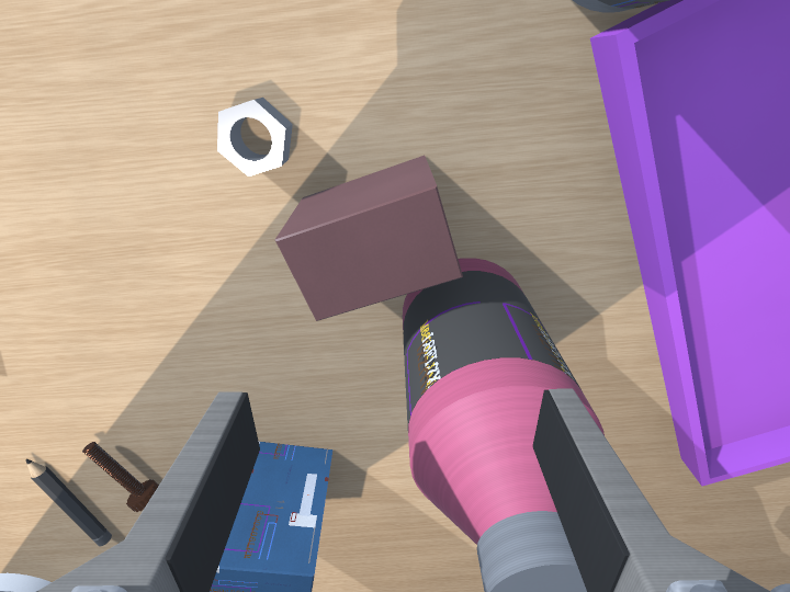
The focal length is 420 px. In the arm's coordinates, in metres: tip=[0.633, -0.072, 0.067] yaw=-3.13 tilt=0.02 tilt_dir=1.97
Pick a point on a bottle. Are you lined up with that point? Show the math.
Bottle: pixel (487, 423)
Where the gripper would land: (393, 289)
Offset right in the image ≈ 0.027 m
Offset up in the image ≈ -0.018 m
Image right, in the arm's axes = (cos(yaw), sin(yaw)) = (cos(-3.13), sin(-3.13)) = (-1.000, -0.012)
Image up, in the arm's axes = (-sin(yaw), cos(yaw)) = (0.012, -1.000)
Move = offset right · image right + offset up · image up = 0.027 · (-1.000, -0.012) + (-0.018) · (0.012, -1.000) = (-0.027, 0.018) m
Target = tip + move = (0.633, -0.072) + (-0.027, 0.018) = (0.606, -0.054) m
Distance to move = √((-0.027)² + 0.018²) = 0.032 m
Lined up (within 0.02 m)? 0.032 ≥ 0.02, so no
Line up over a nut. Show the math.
Nut: pixel (236, 144)
Where the gripper would land: (393, 289)
Offset right in the image ≈ -0.062 m
Offset up in the image ≈ 0.044 m
Image right, in the arm's axes = (cos(yaw), sin(yaw)) = (cos(-3.13), sin(-3.13)) = (-1.000, -0.012)
Image up, in the arm's axes = (-sin(yaw), cos(yaw)) = (0.012, -1.000)
Move = offset right · image right + offset up · image up = -0.062 · (-1.000, -0.012) + 0.044 · (0.012, -1.000) = (0.063, -0.043) m
Target = tip + move = (0.633, -0.072) + (0.063, -0.043) = (0.696, -0.115) m
Distance to move = √(0.063² + (-0.043)²) = 0.076 m
Lined up before the move (within 0.02 m)? 0.076 ≥ 0.02, so no
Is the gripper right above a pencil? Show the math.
Pencil: pixel (68, 502)
Where the gripper would land: (393, 289)
Offset right in the image ≈ -0.219 m
Offset up in the image ≈ -0.185 m
Image right, in the arm's axes = (cos(yaw), sin(yaw)) = (cos(-3.13), sin(-3.13)) = (-1.000, -0.012)
Image up, in the arm's axes = (-sin(yaw), cos(yaw)) = (0.012, -1.000)
Move = offset right · image right + offset up · image up = -0.219 · (-1.000, -0.012) + (-0.185) · (0.012, -1.000) = (0.217, 0.188) m
Target = tip + move = (0.633, -0.072) + (0.217, 0.188) = (0.850, 0.116) m
Distance to move = √(0.217² + 0.188²) = 0.287 m
Lined up (within 0.02 m)? 0.287 ≥ 0.02, so no
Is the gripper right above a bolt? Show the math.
Bolt: pixel (123, 477)
Where the gripper would land: (393, 289)
Offset right in the image ≈ -0.171 m
Offset up in the image ≈ -0.155 m
Image right, in the arm's axes = (cos(yaw), sin(yaw)) = (cos(-3.13), sin(-3.13)) = (-1.000, -0.012)
Image up, in the arm's axes = (-sin(yaw), cos(yaw)) = (0.012, -1.000)
Move = offset right · image right + offset up · image up = -0.171 · (-1.000, -0.012) + (-0.155) · (0.012, -1.000) = (0.169, 0.157) m
Target = tip + move = (0.633, -0.072) + (0.169, 0.157) = (0.802, 0.085) m
Distance to move = √(0.169² + 0.157²) = 0.231 m
Lined up (within 0.02 m)? 0.231 ≥ 0.02, so no
